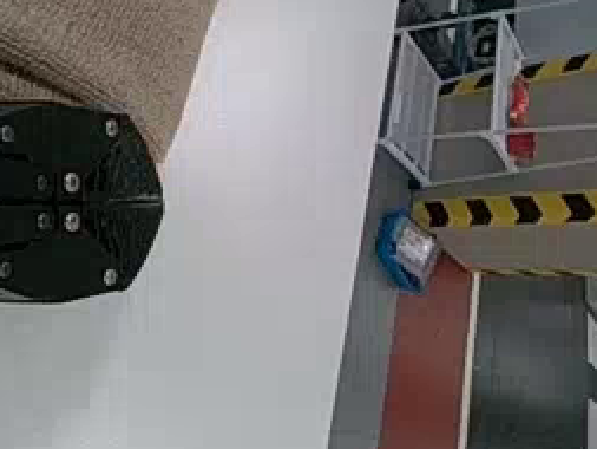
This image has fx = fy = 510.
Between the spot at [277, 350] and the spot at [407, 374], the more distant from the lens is the spot at [407, 374].
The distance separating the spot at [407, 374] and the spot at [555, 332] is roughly 2.77 metres.
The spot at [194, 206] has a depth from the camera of 0.29 metres.
